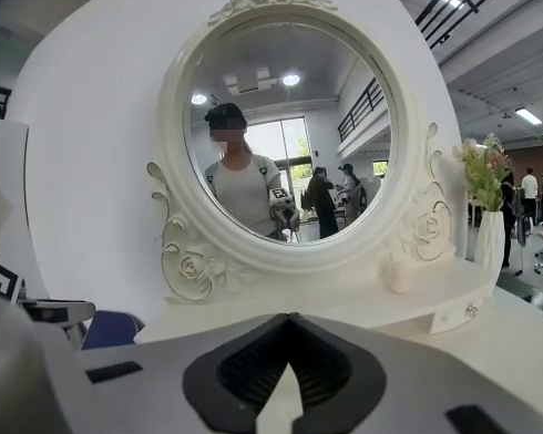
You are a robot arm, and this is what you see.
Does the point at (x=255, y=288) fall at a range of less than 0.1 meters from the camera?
no
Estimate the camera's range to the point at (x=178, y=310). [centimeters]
Its depth is about 31.7 centimeters.
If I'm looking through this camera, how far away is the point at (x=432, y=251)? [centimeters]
Depth: 26.4 centimeters.
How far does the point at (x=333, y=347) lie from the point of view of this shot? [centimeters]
The camera is 5.8 centimeters from the point at (x=333, y=347).
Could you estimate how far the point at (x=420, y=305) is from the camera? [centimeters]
I'd estimate 17.9 centimeters.
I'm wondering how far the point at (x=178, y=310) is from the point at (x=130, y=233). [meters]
About 0.235 meters, straight-line.
